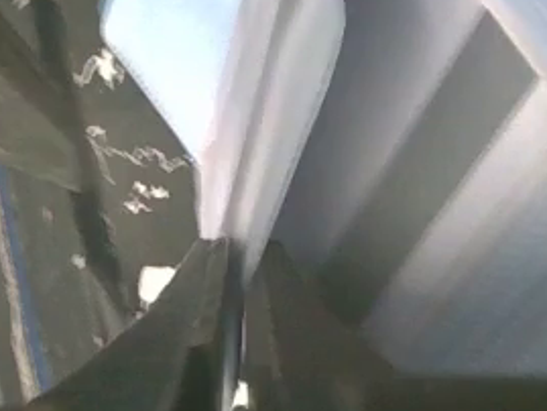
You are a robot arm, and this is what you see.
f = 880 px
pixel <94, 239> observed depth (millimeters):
289
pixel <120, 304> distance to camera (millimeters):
276
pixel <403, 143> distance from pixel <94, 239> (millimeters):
188
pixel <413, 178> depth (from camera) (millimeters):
118
